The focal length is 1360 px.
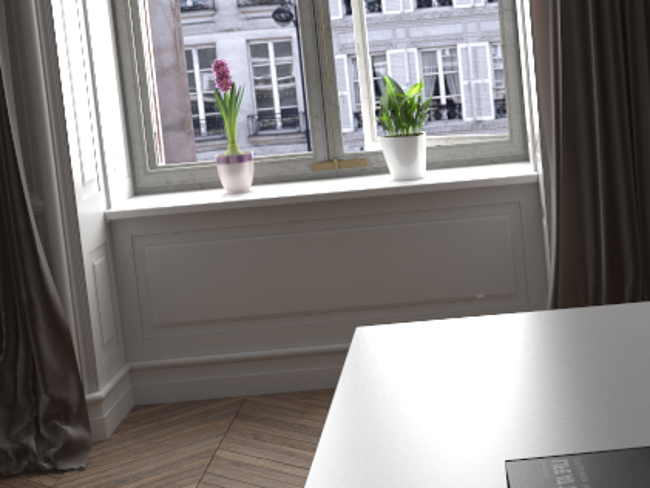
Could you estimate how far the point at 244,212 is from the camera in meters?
4.74

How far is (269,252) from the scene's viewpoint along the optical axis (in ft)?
15.6

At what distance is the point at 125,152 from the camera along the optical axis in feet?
16.5

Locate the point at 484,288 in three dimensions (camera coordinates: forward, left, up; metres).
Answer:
(4.70, -0.55, -0.15)

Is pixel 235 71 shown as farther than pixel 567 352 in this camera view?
Yes

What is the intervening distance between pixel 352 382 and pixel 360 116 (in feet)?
19.3

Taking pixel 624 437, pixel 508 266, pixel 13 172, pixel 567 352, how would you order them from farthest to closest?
pixel 508 266 > pixel 13 172 > pixel 567 352 > pixel 624 437

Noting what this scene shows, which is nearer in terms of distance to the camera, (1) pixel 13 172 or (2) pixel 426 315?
(1) pixel 13 172

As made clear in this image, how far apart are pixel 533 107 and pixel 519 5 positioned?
14.8 inches

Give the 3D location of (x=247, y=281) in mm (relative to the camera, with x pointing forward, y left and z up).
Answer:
(4780, 261, -128)

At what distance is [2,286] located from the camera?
436cm

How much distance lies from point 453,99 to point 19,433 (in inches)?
161

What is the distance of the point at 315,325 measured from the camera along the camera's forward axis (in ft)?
15.7

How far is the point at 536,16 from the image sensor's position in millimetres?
4076

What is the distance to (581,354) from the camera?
6.71 ft

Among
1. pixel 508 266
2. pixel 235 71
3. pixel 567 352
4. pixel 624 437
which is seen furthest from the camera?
pixel 235 71

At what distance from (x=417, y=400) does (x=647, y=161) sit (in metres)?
2.37

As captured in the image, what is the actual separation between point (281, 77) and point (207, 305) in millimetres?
3233

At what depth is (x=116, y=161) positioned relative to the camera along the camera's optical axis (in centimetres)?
488

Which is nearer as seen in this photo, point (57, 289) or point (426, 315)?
point (57, 289)

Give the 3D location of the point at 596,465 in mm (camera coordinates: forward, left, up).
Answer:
(1268, -253, -206)

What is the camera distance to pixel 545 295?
15.4 ft

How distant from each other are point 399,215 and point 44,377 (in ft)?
4.16
